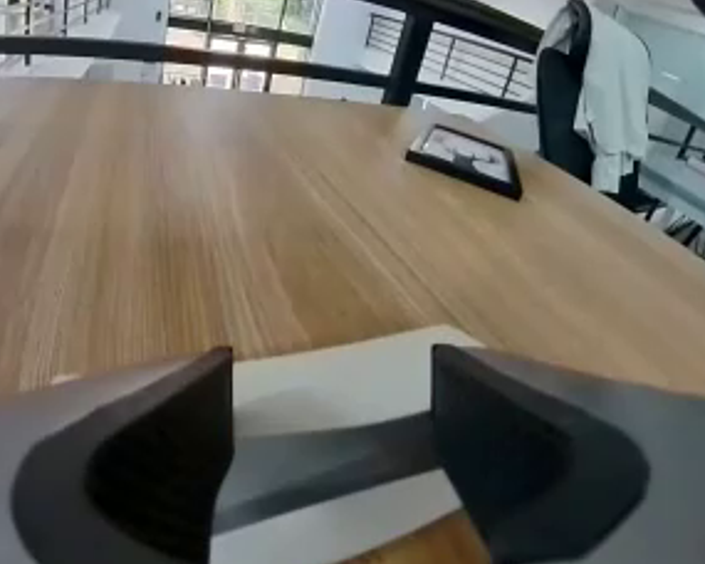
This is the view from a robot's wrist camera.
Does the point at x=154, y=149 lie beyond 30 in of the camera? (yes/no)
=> no
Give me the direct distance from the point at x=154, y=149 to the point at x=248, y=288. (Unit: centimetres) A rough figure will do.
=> Just about 20 cm.
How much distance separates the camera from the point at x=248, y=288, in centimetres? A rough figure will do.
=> Roughly 22 cm from the viewpoint.
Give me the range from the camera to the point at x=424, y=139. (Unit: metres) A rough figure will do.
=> Its depth is about 0.51 m.
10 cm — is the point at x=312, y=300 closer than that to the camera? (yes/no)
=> no
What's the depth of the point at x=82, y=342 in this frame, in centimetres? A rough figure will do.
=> The camera is 16 cm from the point at x=82, y=342.
